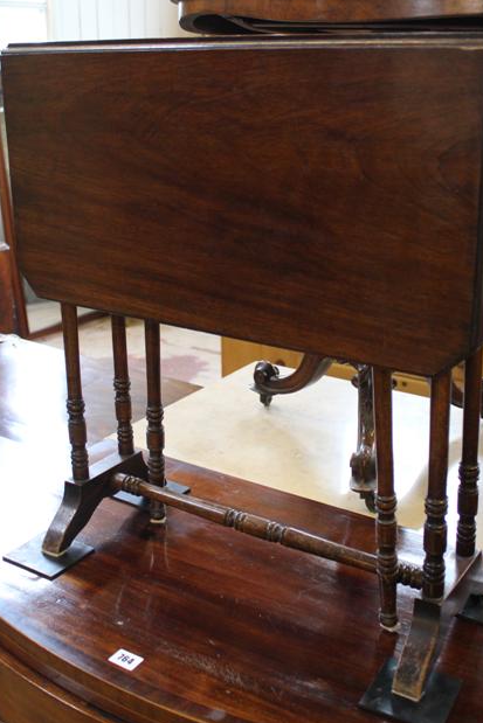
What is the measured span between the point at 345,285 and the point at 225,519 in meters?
0.43

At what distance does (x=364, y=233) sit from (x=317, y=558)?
0.54 m

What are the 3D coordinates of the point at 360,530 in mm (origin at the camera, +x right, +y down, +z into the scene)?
(175, 248, 1251)

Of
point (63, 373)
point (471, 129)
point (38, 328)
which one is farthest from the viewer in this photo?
point (38, 328)

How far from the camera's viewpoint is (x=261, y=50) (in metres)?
0.84

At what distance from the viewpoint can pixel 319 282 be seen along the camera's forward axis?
2.90ft

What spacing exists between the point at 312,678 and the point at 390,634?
0.40ft

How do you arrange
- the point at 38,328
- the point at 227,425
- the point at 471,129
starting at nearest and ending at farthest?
1. the point at 471,129
2. the point at 227,425
3. the point at 38,328

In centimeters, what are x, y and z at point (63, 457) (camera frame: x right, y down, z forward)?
(-33, 18, 158)

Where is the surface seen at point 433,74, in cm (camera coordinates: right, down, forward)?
(17, -26, 74)

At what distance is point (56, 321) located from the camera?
4317 millimetres

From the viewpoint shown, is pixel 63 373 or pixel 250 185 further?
pixel 63 373

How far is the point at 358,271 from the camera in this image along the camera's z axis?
0.86 metres

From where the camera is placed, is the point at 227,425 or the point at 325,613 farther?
the point at 227,425

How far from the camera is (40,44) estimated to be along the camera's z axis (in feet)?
3.42

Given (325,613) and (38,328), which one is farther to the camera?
(38,328)

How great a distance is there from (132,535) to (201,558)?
5.2 inches

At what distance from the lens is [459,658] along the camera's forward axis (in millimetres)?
987

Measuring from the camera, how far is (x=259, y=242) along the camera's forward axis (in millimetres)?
915

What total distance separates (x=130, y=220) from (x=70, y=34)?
143 inches

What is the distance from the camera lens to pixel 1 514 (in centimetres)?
136

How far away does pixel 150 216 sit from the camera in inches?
39.6

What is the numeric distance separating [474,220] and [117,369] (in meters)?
0.68
